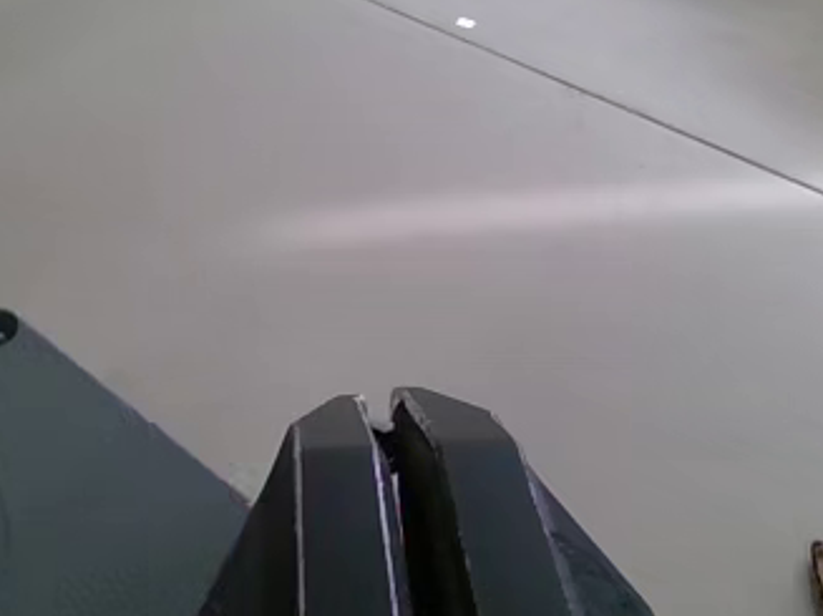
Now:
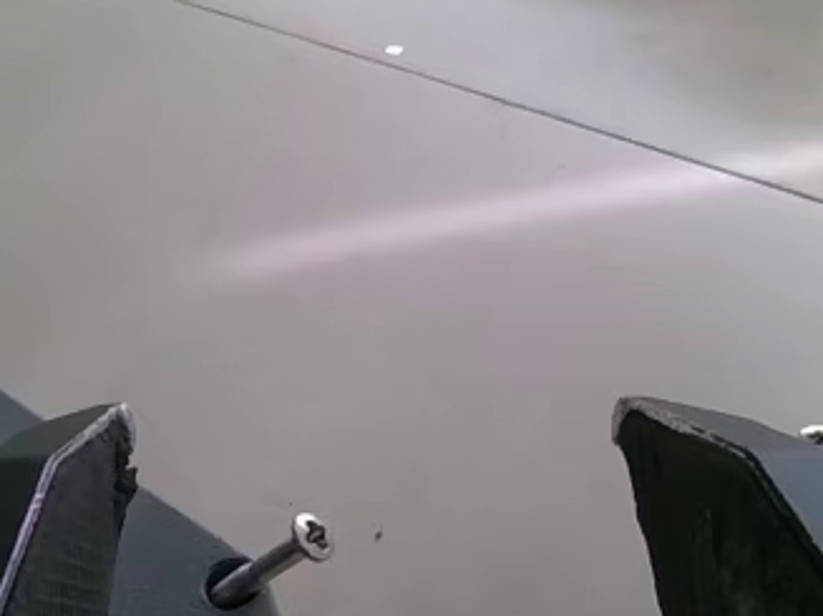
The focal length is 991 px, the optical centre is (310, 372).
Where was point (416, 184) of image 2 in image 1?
[488, 168]
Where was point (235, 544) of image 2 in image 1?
hidden
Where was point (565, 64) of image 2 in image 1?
[646, 57]
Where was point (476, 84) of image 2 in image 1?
[553, 68]
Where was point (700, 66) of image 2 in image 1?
[788, 75]
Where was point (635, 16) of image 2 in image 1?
[720, 15]
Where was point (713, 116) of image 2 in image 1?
[801, 130]
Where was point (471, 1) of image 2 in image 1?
out of view
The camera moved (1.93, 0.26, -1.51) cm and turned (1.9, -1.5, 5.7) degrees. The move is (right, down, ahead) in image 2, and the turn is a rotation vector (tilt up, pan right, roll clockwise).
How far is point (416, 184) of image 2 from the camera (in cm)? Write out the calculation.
Same point in image 1: (488, 168)
Lens distortion: small
Without the rotation = (488, 168) rotated by (-1.9, 1.5, -5.7) degrees = (494, 183)
Disparity in x = 494 − 416 = 78 px
Pixels from centre = 494 − 310 = 184 px
Depth = (focal length × move right − pixels from centre × move ahead) ÷ disparity = (991 × 1.93 − 184 × (-1.51)) ÷ 78 = (1912.63 − (-277.84)) ÷ 78 = 2190.47 ÷ 78 = 28.1 cm
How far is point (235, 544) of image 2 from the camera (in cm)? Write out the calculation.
Same point in image 1: hidden, so can't triangulate
Depth ≈ 20.0 cm
